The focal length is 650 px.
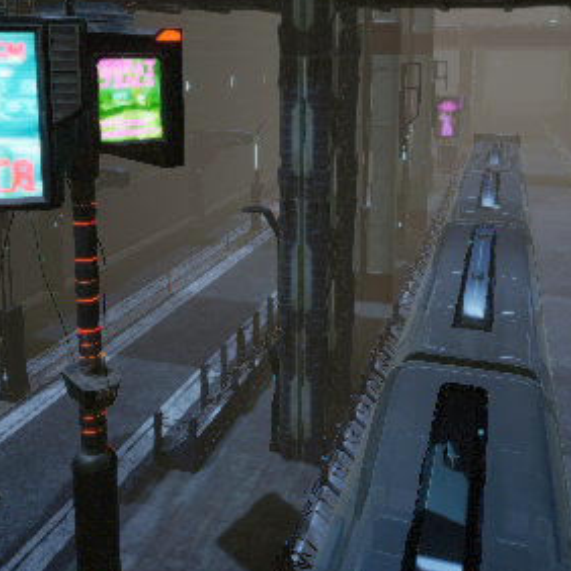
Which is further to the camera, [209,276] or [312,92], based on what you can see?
[209,276]

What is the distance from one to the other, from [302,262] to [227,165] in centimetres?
2803

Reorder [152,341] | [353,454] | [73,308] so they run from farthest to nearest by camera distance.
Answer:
[73,308] > [152,341] > [353,454]

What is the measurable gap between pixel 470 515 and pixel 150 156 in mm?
4780

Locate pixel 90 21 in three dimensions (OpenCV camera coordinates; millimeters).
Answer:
(-2094, -2851, 6597)

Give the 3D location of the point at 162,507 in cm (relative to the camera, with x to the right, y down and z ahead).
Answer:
(-242, 422, 1452)

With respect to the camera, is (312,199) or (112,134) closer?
(112,134)

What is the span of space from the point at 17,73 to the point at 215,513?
11.2m

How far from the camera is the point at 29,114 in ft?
16.6

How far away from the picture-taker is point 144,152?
24.0 ft

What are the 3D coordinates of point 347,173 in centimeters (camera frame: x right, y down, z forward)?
(154, -288, 1572)

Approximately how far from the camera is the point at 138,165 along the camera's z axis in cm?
3086

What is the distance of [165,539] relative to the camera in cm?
1369

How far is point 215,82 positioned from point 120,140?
3299 cm

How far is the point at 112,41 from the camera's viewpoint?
6.31m

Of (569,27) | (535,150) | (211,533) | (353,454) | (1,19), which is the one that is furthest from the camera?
(535,150)

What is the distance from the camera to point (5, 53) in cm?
485

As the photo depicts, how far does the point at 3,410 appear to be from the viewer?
18011 millimetres

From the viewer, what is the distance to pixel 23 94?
498cm

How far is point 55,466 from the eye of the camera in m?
15.8

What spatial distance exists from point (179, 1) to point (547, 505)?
37.9ft

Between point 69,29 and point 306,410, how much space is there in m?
11.6
